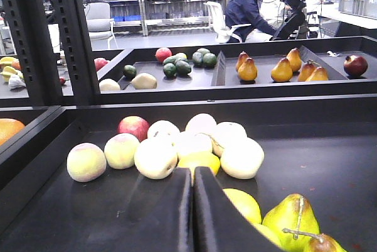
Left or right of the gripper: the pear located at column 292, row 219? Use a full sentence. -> With the gripper as reference, the pear located at column 292, row 219 sits to the right.
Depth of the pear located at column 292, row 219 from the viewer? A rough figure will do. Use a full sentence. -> The pear located at column 292, row 219 appears at a camera distance of 402mm.
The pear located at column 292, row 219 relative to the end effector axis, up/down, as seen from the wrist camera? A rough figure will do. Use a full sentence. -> In the tool frame, the up-or-down offset from the tool line to the pear located at column 292, row 219 is 201mm down.
